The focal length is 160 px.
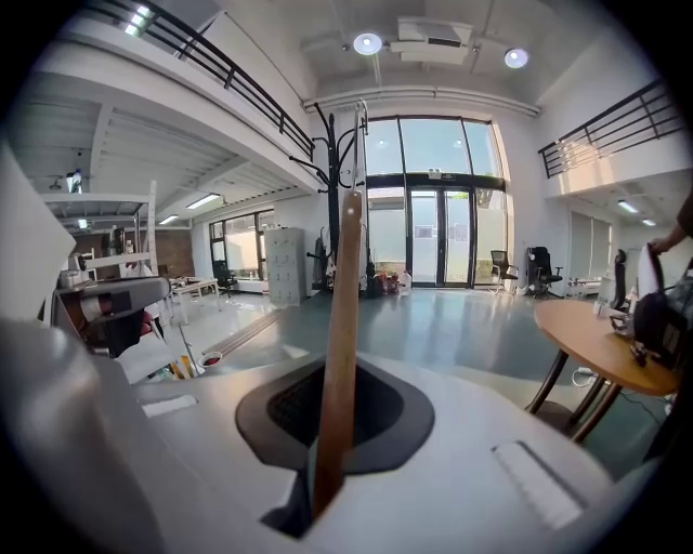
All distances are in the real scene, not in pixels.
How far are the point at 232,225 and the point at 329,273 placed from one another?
3589 mm

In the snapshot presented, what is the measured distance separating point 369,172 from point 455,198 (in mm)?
2050

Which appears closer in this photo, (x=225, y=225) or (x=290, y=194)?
(x=290, y=194)

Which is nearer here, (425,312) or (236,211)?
(425,312)

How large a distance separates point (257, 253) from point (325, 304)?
2.72 metres

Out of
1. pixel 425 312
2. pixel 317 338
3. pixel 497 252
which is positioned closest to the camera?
pixel 317 338

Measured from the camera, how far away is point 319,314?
2.59 metres

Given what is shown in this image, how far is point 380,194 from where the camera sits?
3448mm

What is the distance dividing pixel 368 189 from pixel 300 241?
6.414 feet

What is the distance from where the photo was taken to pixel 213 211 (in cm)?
419.8

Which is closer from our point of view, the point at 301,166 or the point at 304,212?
the point at 301,166

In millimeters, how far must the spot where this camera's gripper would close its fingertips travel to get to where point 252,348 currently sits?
2050

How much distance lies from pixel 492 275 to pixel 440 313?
7.379ft

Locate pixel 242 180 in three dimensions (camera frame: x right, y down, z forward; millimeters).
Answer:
(-2107, -1867, 2725)

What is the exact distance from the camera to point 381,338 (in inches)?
72.24

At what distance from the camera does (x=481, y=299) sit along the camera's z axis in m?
2.71

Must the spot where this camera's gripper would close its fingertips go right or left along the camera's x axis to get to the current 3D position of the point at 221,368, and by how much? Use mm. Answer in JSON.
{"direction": "left", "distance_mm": 1224}

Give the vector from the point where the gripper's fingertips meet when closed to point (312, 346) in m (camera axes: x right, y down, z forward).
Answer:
(-0.365, 0.768, 1.580)

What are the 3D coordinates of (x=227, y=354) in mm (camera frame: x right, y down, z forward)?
(-1344, 936, 1507)

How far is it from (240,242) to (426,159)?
537.2 centimetres

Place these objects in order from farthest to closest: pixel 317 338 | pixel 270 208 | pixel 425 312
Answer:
pixel 270 208
pixel 425 312
pixel 317 338

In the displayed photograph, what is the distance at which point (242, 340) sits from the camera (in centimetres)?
185.1

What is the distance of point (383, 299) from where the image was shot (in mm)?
3149

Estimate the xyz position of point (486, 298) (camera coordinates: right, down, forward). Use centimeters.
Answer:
(287.2, 53.0, 272.2)

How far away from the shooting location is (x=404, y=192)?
332.6cm

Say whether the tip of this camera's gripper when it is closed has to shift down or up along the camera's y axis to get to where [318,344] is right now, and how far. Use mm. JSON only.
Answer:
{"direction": "down", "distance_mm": 757}

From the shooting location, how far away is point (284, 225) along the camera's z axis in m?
3.80
